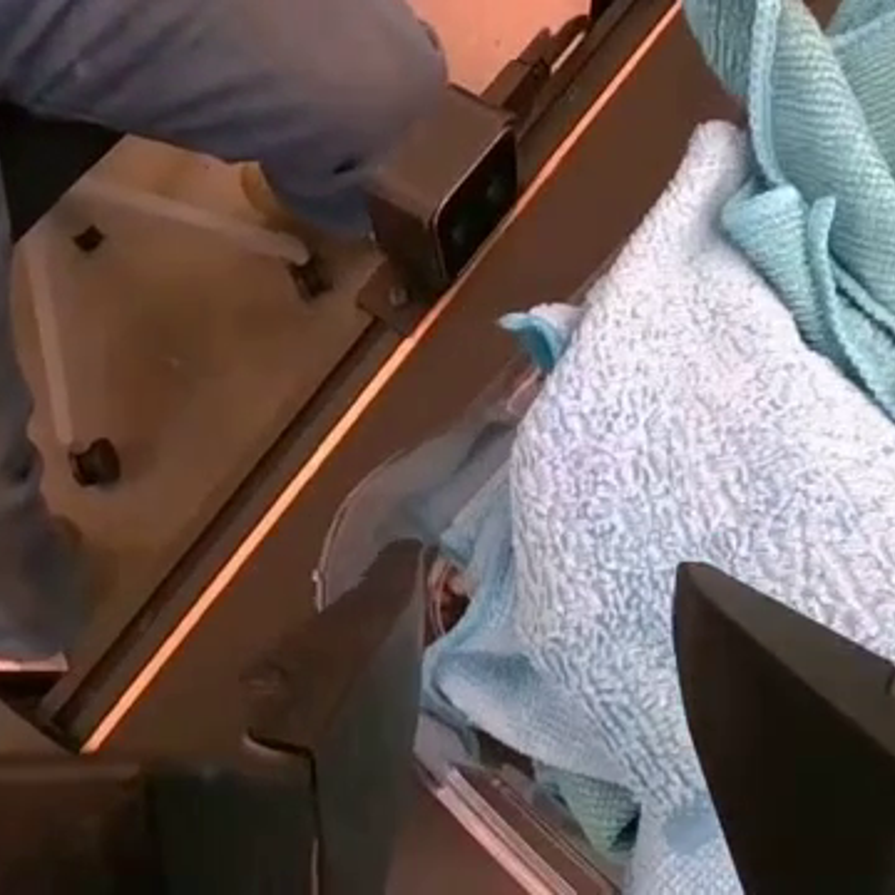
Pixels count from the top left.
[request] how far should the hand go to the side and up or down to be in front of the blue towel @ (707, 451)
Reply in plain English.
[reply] Translate 30 mm to the right and 4 mm up.
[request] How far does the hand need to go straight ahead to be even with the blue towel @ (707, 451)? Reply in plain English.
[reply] 43 mm.
